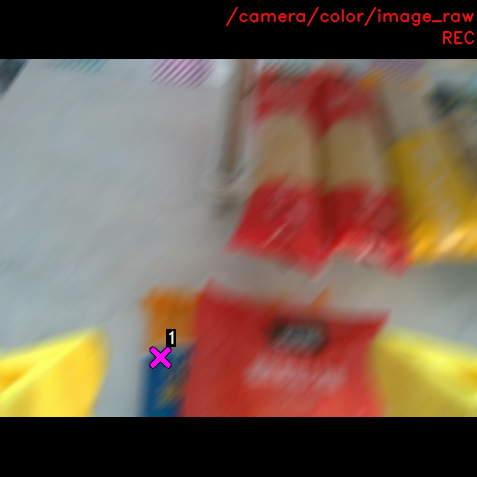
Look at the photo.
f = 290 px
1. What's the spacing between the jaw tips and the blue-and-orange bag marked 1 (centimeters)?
18.1 cm
